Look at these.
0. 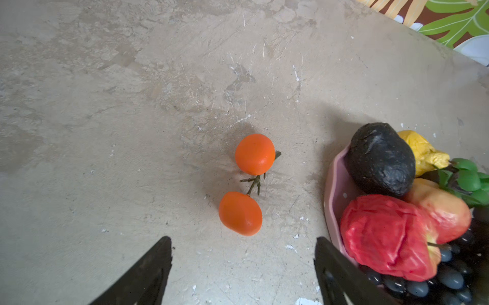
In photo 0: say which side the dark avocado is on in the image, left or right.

right

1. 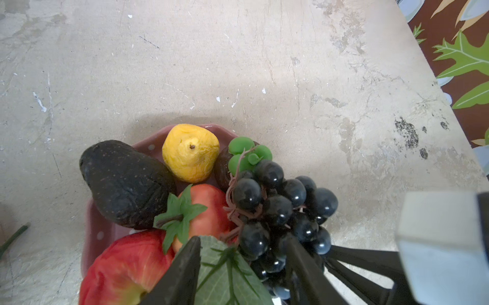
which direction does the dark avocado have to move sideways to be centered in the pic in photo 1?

right

